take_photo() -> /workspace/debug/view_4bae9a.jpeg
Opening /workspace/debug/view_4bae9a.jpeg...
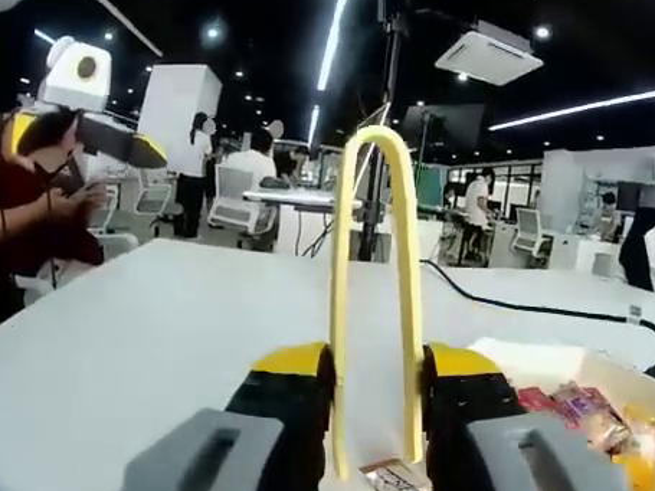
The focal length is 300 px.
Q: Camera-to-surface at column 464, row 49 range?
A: 232 cm, roughly.
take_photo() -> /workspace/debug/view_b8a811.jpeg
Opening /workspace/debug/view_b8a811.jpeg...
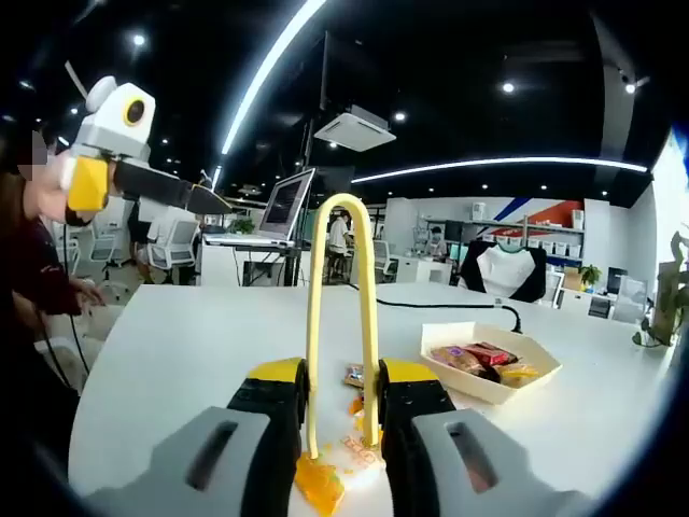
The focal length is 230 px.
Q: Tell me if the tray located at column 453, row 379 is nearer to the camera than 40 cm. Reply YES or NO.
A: YES
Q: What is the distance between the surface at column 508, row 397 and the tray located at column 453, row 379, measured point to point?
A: Around 6 cm, point to point.
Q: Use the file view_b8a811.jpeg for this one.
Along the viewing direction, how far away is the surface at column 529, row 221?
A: It's about 355 cm away.
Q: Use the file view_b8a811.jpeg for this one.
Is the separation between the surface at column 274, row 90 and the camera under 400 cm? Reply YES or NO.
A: YES
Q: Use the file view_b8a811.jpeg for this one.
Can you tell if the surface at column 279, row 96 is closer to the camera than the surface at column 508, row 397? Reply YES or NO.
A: NO
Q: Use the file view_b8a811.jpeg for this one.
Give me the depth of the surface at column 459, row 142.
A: The depth is 308 cm.
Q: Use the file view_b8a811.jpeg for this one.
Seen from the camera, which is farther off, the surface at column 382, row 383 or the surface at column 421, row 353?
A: That would be the surface at column 421, row 353.
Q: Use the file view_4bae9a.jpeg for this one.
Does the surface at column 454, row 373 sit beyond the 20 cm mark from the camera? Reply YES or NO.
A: NO
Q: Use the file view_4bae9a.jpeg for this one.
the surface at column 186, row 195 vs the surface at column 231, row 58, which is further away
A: My answer is the surface at column 231, row 58.
